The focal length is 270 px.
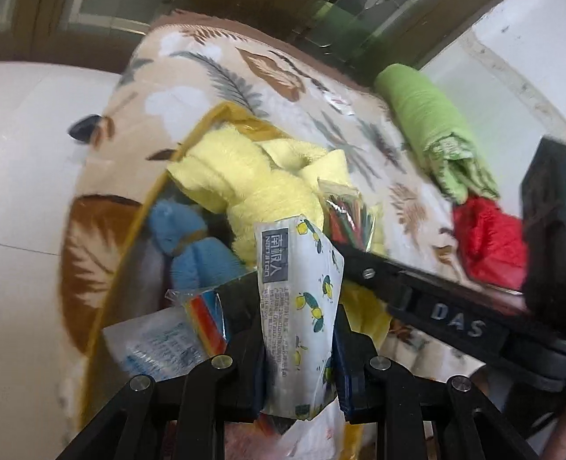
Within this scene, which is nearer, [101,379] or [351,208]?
[101,379]

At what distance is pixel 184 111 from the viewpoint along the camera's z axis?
0.268 m

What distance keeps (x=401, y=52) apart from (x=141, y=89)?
1.153 meters

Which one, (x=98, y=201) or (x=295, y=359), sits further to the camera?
(x=98, y=201)

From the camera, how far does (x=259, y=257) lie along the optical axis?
97 millimetres

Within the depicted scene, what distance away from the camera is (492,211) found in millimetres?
533

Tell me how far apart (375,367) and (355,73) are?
1.264 m

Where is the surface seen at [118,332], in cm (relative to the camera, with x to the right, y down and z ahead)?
(-8.2, 4.8, 10.9)

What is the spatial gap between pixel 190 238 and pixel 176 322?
0.151ft

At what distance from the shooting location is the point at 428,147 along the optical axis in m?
0.543

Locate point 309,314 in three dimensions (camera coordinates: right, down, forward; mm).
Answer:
(8, 27, 85)

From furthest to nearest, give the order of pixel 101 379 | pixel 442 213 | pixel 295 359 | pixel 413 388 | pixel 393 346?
pixel 442 213
pixel 393 346
pixel 101 379
pixel 295 359
pixel 413 388

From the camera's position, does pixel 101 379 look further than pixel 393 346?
No

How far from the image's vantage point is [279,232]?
3.74 inches

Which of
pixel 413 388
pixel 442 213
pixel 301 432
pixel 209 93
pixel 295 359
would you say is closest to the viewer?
pixel 413 388

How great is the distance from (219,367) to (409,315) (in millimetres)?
68

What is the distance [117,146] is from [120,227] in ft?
0.289

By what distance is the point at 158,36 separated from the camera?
0.349 m

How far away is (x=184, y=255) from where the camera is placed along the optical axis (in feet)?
0.446

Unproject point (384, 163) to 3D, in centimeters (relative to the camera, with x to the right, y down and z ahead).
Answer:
(20.9, -14.2, 52.9)

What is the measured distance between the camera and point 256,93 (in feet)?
1.173

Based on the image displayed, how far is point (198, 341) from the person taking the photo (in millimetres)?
121

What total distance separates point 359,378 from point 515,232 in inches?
27.34
